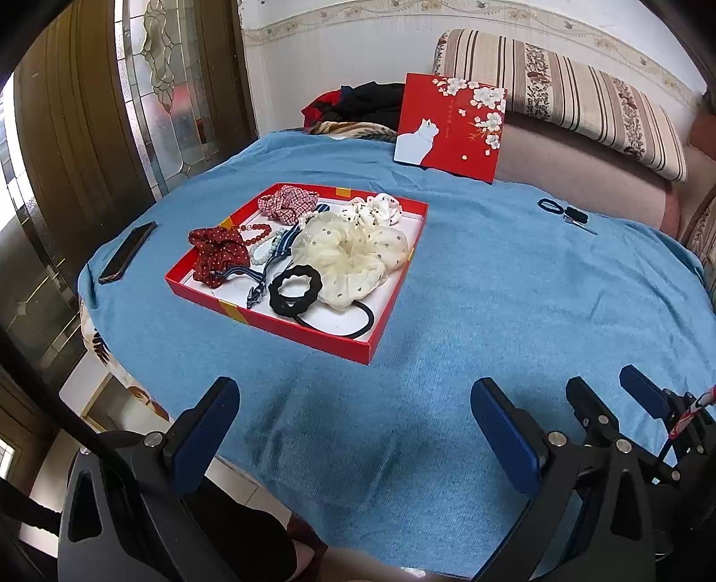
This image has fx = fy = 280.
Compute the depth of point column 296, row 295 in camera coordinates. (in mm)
278
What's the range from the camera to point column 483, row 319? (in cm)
25.6
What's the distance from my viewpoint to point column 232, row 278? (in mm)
305
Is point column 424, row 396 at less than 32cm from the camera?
yes
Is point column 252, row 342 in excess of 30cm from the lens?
no
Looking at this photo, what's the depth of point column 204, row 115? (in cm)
81.8
